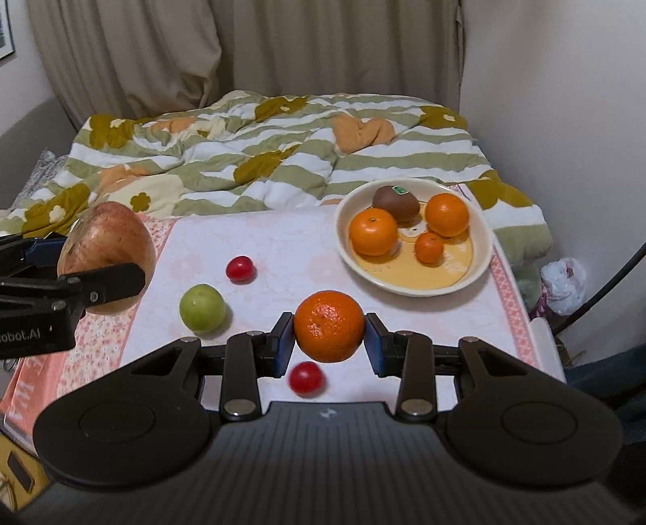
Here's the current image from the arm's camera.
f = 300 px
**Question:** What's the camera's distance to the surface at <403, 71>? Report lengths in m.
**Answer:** Roughly 1.288 m.

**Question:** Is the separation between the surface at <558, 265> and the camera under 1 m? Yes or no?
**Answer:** yes

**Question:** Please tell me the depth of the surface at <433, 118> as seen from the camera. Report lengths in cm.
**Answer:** It's about 100.7 cm away.

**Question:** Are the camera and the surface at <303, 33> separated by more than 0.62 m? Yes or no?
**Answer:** yes

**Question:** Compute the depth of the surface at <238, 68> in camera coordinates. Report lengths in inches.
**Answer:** About 48.0 in.

